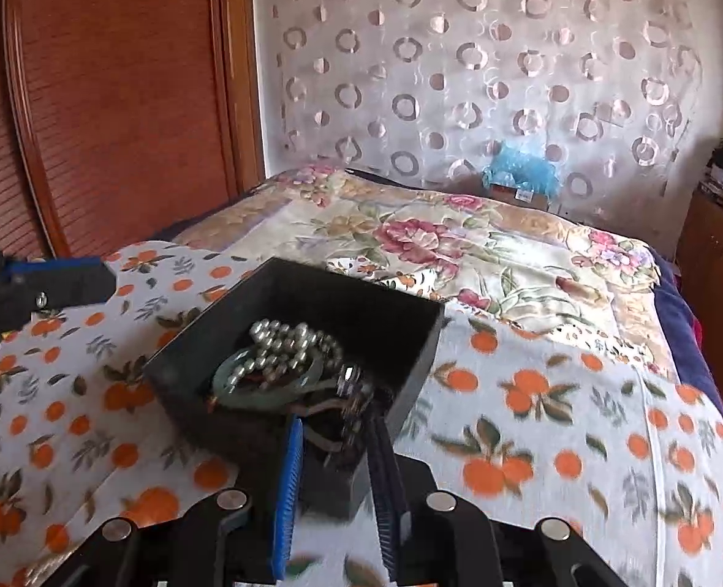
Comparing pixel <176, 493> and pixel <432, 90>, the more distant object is pixel <432, 90>.
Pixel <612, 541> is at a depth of 0.144 m.
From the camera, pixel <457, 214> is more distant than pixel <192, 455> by 1.002 m.
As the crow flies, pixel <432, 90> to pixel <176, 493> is 1.983 m.
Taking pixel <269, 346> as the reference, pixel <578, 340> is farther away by 0.427 m.
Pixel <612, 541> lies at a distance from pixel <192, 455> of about 0.256 m.
